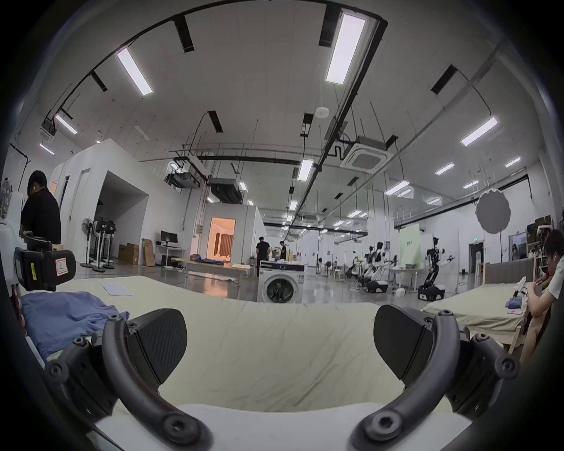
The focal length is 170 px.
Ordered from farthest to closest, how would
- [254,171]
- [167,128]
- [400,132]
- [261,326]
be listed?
1. [254,171]
2. [167,128]
3. [400,132]
4. [261,326]

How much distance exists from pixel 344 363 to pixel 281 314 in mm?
546

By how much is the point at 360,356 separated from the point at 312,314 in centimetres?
49.6

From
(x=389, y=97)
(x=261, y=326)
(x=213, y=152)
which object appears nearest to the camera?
(x=261, y=326)

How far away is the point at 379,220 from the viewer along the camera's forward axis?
6.788 metres

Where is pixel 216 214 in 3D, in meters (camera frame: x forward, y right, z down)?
(7.181, -2.991, -0.531)

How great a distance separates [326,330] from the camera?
0.683 metres

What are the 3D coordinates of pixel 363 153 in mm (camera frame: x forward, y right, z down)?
(3296, 1840, -1659)

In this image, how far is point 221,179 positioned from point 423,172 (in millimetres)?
9335

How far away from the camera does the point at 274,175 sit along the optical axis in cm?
870.5

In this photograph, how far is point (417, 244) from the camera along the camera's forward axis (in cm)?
408.5

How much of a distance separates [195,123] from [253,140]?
243.2 cm

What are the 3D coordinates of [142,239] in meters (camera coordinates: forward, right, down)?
(4.167, -4.557, 0.439)

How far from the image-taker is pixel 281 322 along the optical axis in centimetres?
77.1

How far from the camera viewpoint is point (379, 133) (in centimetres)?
465.5

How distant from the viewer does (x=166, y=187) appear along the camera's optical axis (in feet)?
17.209

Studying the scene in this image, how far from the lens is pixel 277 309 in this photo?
0.991m

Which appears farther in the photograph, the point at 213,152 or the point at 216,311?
the point at 213,152

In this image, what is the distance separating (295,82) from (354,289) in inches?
259.26

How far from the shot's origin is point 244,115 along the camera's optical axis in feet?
15.595

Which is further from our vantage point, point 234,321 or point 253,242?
point 253,242

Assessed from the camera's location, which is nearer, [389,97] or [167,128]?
[389,97]

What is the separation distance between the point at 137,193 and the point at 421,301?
28.648 feet
